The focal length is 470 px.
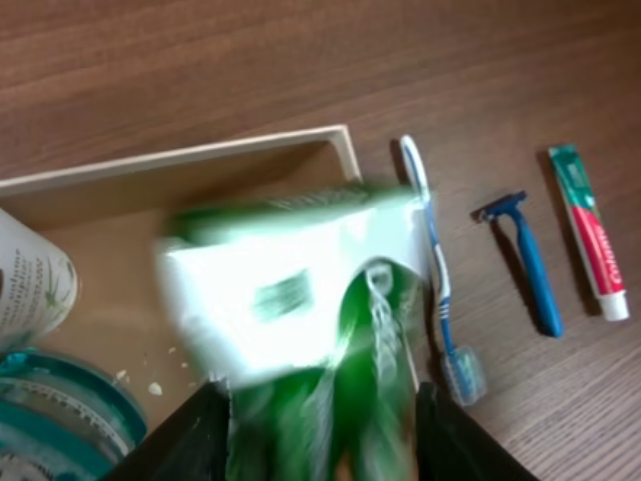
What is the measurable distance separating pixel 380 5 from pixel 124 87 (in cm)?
19.0

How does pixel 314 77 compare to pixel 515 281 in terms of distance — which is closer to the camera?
pixel 314 77

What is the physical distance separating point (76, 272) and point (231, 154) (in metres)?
0.120

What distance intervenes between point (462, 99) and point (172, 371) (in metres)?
0.279

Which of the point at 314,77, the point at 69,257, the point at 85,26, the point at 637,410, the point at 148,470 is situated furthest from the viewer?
the point at 637,410

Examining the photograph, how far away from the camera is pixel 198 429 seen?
0.246 ft

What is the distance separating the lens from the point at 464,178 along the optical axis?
35.0cm

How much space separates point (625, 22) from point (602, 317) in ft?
0.890

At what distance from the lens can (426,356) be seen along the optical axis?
12.83 inches

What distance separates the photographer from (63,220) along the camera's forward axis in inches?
9.79

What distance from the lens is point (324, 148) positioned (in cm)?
22.5

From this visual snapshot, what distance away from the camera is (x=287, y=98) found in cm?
31.2

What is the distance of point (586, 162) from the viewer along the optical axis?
390 mm

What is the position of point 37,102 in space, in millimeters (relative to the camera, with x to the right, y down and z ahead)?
(-160, -78, 266)

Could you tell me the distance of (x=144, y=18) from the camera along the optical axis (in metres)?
0.289

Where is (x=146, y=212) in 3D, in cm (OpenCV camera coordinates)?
(-10.2, -1.6, 27.6)

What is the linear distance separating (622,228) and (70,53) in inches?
17.06

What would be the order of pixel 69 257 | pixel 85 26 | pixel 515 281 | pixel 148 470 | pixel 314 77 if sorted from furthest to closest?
pixel 515 281
pixel 314 77
pixel 85 26
pixel 69 257
pixel 148 470

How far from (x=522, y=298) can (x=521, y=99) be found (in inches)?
6.24

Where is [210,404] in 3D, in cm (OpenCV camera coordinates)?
(-1.9, 2.9, 8.3)

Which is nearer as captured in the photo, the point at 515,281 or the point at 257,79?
the point at 257,79

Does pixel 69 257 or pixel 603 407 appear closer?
pixel 69 257

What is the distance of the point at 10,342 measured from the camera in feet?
0.595
